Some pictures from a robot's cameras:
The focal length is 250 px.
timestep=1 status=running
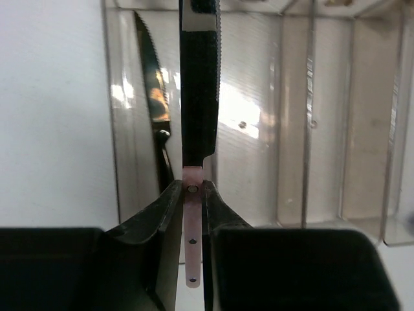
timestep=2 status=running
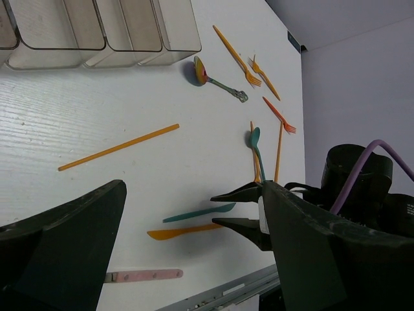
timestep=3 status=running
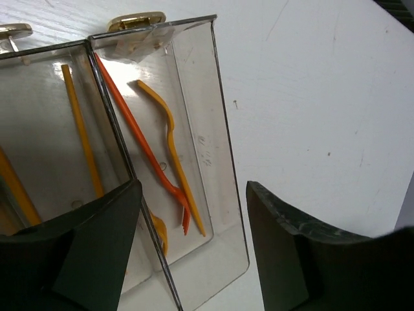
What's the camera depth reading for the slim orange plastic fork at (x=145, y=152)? Roughly 0.218m.
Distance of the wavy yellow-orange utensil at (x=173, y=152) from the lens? The depth is 0.234m.
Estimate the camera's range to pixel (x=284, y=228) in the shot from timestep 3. About 0.080m.
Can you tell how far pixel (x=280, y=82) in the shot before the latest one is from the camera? It's 0.726m away.
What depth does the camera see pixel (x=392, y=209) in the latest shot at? 0.597m.
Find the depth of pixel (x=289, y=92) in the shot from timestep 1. About 0.264m.
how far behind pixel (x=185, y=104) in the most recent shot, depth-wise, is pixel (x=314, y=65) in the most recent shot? Approximately 0.080m.
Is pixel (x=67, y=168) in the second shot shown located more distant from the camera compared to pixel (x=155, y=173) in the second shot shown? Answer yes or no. No
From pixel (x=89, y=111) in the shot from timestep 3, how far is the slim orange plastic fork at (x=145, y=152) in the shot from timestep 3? Roughly 0.055m in a straight line.
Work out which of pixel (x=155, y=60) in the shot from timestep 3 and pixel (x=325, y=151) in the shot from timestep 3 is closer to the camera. Pixel (x=155, y=60) in the shot from timestep 3.
